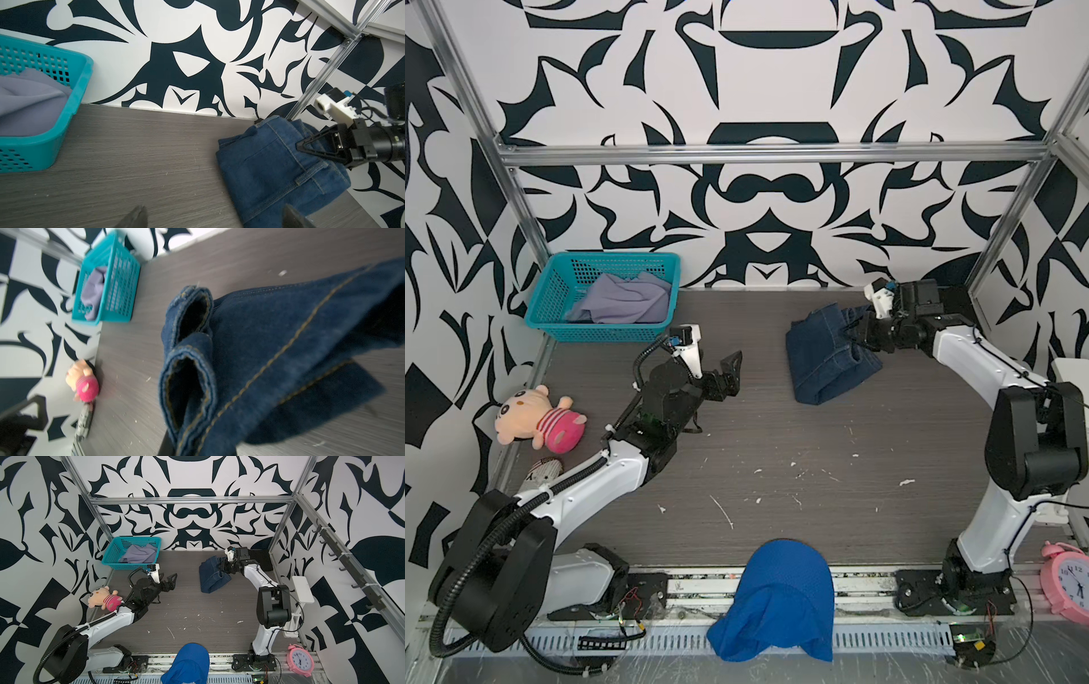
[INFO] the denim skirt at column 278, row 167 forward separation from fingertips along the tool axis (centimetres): 18.0
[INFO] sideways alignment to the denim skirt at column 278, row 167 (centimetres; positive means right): 13.9
